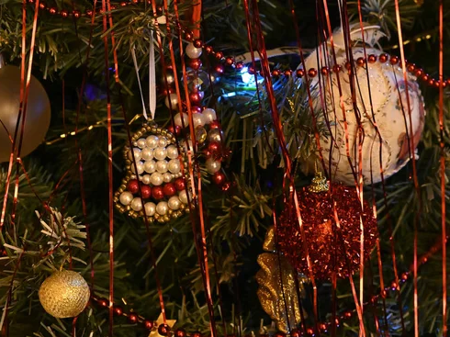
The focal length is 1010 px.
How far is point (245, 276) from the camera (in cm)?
72.7
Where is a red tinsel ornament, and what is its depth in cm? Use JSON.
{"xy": [327, 230], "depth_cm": 61.1}
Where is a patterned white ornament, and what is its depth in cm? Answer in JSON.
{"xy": [369, 116], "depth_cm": 63.6}
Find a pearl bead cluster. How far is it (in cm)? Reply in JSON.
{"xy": [200, 120], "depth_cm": 64.5}
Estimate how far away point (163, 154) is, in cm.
64.2
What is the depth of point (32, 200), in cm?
67.0
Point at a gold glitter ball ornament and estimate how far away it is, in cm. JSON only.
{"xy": [64, 294], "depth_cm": 55.5}
